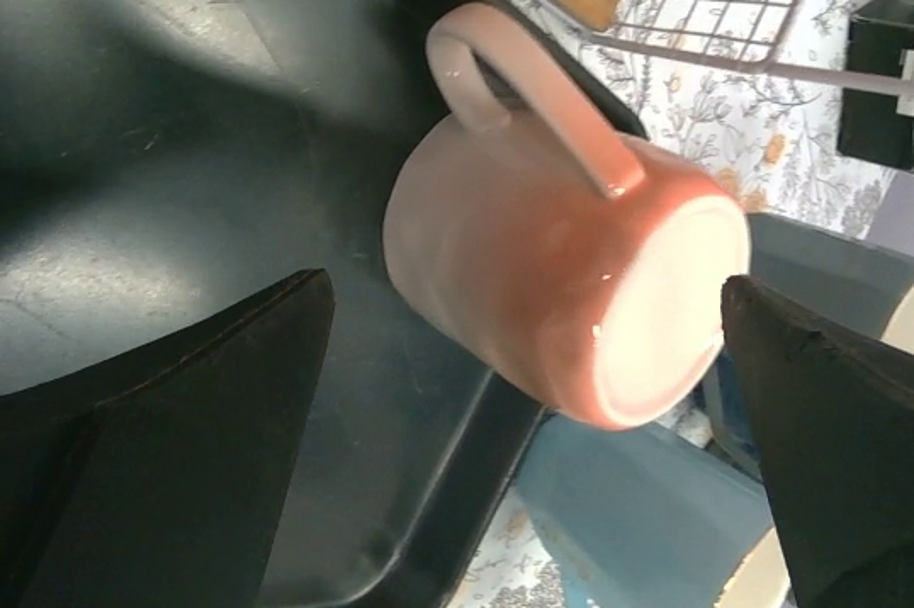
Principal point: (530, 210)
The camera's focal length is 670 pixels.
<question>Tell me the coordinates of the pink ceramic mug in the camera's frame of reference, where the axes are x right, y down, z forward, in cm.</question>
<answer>[0.8, 2.0, 16.5]</answer>
